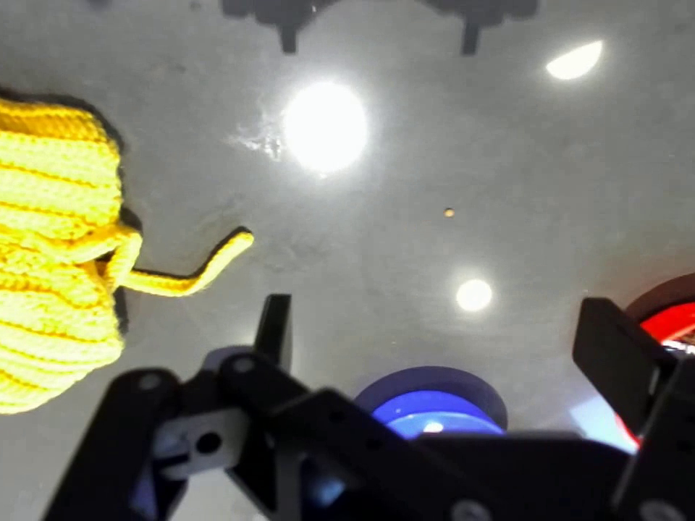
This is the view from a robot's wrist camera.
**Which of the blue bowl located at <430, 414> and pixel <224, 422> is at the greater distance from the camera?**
The blue bowl located at <430, 414>.

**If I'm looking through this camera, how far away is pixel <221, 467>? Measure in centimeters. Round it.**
11 centimetres.

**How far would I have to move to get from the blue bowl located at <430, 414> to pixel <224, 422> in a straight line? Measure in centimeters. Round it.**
32 centimetres.

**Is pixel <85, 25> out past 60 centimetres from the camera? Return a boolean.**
False

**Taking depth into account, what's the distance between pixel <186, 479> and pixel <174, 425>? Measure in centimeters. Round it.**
2 centimetres.

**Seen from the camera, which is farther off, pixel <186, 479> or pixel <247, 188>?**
Pixel <247, 188>.

